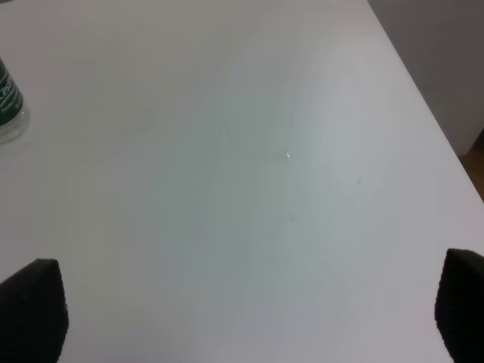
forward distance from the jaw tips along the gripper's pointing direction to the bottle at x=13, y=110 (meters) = 0.345
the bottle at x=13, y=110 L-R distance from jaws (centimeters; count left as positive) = 22.4
